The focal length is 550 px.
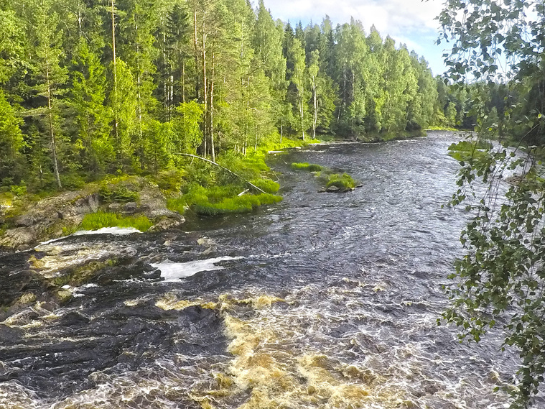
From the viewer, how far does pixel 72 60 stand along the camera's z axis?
1703 inches

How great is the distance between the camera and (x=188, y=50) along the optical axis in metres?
49.7

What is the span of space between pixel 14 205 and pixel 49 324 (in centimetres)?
1766

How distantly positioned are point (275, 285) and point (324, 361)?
21.7 ft

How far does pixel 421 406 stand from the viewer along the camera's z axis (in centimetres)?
1280

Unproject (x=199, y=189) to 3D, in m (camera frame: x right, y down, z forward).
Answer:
(-5.21, -0.96, 38.35)

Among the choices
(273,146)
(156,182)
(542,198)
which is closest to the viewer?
(542,198)

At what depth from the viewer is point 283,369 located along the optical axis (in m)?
14.3

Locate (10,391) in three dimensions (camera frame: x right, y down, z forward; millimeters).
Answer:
(-6755, 4787, 12830)

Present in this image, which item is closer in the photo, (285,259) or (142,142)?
(285,259)

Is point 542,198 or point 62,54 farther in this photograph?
point 62,54

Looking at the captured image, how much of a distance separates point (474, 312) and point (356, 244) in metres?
21.5

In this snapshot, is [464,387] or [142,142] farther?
[142,142]

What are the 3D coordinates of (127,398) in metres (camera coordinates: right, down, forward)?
(-3.60, 4.81, 12.76)

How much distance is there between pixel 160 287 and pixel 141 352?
19.0ft

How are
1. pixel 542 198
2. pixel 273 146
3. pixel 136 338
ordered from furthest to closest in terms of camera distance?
pixel 273 146 > pixel 136 338 > pixel 542 198

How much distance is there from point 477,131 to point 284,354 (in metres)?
11.2

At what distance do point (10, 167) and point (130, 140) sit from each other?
29.7 ft

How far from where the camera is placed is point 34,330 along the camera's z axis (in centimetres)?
1683

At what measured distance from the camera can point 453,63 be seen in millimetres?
5561

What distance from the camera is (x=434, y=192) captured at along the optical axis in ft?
133

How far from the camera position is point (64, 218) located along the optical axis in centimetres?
3135

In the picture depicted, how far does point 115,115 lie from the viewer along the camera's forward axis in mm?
38869
